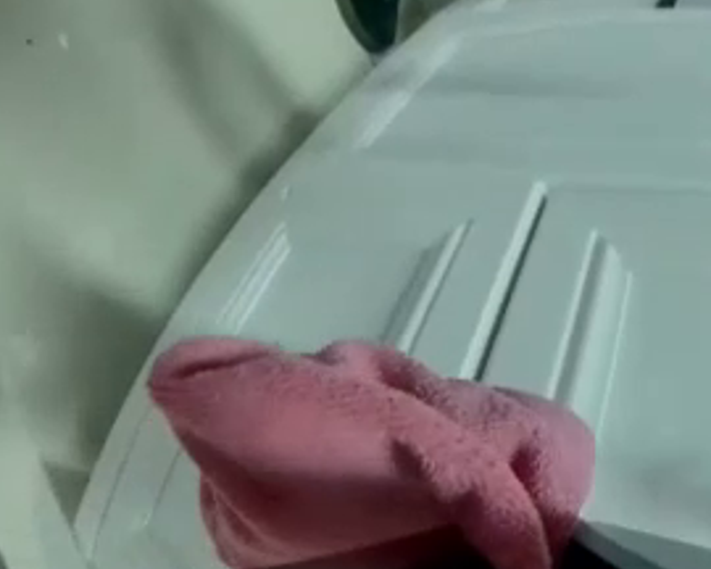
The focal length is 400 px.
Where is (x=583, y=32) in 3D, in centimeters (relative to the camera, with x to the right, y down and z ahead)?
(20.8, -27.3, 33.6)

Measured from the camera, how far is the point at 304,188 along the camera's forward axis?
1.261 feet

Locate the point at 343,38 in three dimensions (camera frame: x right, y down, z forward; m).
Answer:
(-0.045, -0.407, 0.653)

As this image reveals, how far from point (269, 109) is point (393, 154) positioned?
309 mm

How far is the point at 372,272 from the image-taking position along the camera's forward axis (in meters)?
0.24

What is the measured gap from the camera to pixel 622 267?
0.452 ft

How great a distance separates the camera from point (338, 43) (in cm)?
64.5

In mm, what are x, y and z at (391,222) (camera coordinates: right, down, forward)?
(22, -40, 266)

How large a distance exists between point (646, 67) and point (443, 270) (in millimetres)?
239

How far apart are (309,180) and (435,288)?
23.3cm

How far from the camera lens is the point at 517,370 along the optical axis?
0.14 meters

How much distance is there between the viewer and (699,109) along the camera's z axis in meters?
0.17

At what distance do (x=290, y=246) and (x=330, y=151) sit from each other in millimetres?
138

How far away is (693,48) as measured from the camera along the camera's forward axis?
0.22 metres

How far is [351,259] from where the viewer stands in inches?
10.43

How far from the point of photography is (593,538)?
6.9 cm
